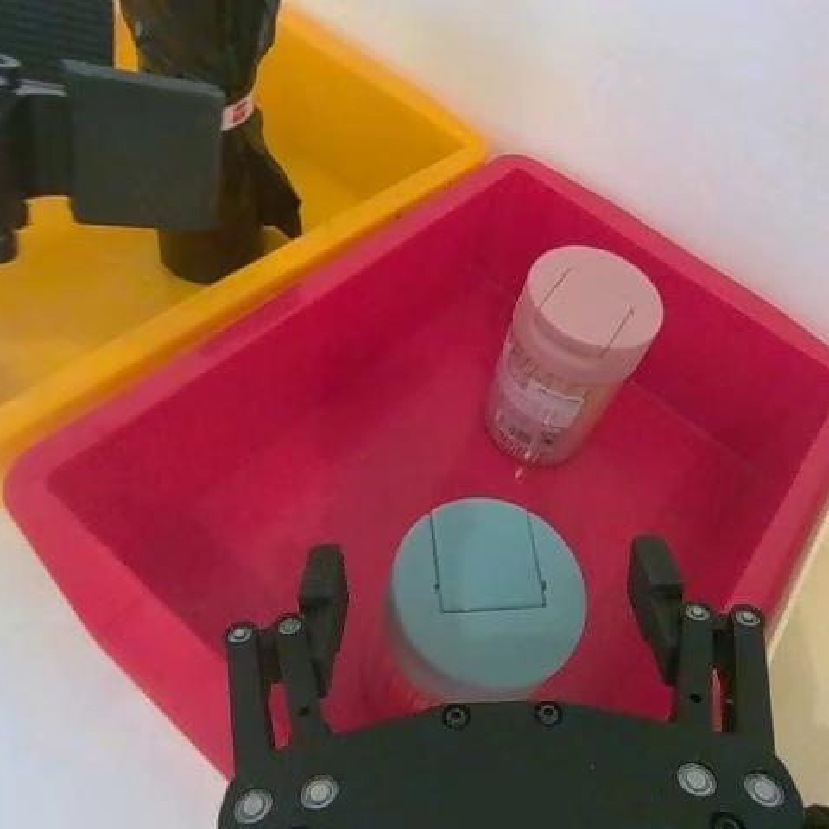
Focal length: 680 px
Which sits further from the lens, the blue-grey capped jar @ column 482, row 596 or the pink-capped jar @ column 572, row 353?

The pink-capped jar.

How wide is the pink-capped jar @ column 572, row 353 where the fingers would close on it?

45 mm.

